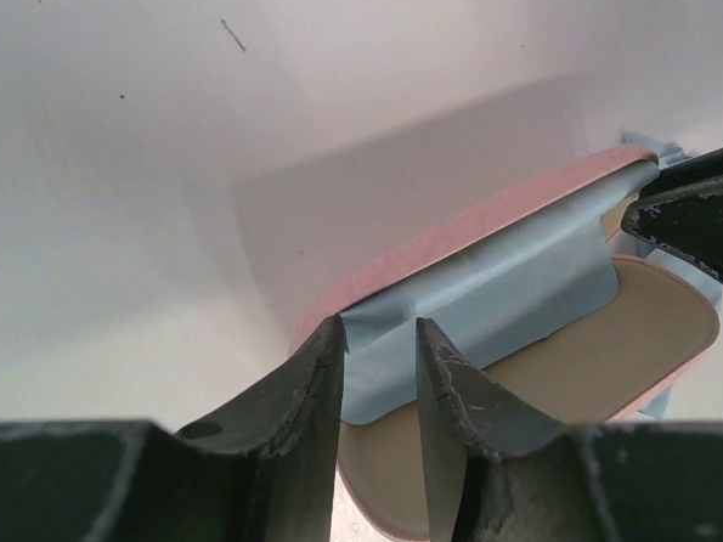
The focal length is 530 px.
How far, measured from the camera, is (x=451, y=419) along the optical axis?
7.8cm

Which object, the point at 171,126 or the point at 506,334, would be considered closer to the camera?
the point at 171,126

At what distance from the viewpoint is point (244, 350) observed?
192 mm

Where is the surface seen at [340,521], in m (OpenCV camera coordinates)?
(-0.008, 0.098, 0.206)

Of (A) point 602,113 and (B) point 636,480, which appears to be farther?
(A) point 602,113

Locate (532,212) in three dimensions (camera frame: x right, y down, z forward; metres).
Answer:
(0.058, -0.020, 0.173)

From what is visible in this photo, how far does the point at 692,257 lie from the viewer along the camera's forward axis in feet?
0.595

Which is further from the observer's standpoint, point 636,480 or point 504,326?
point 504,326

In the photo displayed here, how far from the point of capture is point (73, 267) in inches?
6.83

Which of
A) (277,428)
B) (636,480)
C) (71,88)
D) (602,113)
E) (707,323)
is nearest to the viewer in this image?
(636,480)

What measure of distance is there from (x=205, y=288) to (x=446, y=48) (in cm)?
13.5

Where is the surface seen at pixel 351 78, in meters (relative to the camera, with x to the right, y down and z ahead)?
(-0.003, -0.074, 0.201)

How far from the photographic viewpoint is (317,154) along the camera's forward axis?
198 mm

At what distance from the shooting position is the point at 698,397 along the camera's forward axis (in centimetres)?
26.6

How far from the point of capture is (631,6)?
0.796 feet

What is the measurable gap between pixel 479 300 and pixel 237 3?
138mm

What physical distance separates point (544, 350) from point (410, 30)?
0.458 feet

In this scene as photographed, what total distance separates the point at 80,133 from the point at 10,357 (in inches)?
2.94

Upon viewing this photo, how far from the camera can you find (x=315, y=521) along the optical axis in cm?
8.9

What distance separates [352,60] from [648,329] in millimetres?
159

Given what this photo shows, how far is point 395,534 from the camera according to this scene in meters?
0.158

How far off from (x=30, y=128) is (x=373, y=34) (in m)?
0.123

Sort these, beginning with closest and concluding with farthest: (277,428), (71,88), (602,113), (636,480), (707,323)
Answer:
(636,480) → (277,428) → (71,88) → (707,323) → (602,113)
